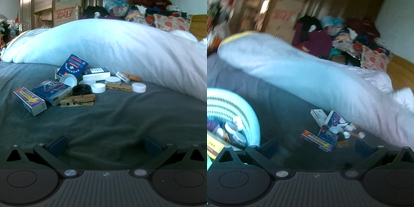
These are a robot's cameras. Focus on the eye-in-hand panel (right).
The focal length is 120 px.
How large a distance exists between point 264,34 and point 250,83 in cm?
55.3

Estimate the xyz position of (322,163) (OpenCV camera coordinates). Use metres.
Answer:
(0.037, 0.187, 0.343)

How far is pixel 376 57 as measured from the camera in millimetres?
1229

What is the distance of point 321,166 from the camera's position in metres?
0.331

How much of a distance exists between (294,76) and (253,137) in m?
0.407

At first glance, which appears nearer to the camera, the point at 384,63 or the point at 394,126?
the point at 394,126

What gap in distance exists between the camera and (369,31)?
1419mm

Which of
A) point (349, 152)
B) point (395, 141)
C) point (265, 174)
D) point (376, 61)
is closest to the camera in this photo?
point (265, 174)

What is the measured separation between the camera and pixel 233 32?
159.0 cm

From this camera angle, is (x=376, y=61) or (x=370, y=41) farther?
(x=370, y=41)

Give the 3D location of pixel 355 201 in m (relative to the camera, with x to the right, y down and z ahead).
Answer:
(0.019, 0.043, 0.037)

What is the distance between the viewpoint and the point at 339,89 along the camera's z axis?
0.556 meters

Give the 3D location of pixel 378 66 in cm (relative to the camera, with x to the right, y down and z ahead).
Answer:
(80.0, -45.7, 120.8)

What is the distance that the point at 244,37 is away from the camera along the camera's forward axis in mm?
743

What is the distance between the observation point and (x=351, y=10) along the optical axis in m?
1.522

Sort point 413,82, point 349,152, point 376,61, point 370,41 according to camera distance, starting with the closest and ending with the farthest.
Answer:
1. point 349,152
2. point 413,82
3. point 376,61
4. point 370,41

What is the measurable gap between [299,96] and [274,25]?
1.393 m

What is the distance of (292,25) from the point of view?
54.82 inches

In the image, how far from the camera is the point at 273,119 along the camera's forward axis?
1.406ft

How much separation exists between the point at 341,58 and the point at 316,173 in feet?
5.998

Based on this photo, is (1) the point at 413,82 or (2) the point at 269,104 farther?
(1) the point at 413,82

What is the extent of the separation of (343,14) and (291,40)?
3.530 ft

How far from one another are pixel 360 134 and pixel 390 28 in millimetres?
1866
